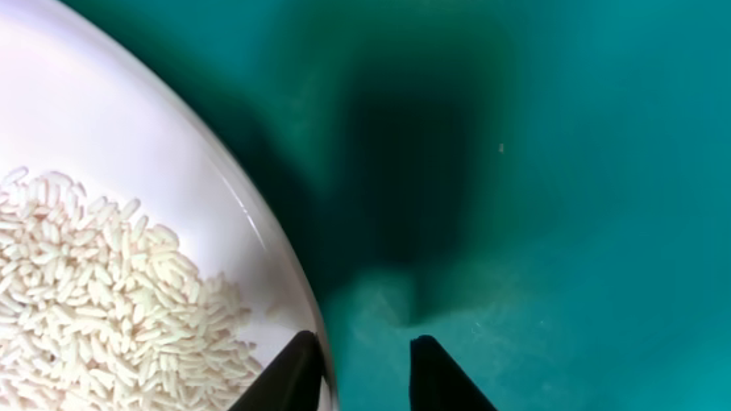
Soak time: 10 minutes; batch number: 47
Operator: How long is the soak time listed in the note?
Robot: The soak time is 10 minutes.
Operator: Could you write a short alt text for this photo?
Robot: A white dish of pale, rice-like grains sits on a teal surface, with two dark gripper tips at the bottom edge.
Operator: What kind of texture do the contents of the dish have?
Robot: Loose and grainy
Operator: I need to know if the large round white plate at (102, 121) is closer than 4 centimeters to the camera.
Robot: No
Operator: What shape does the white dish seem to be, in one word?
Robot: Round
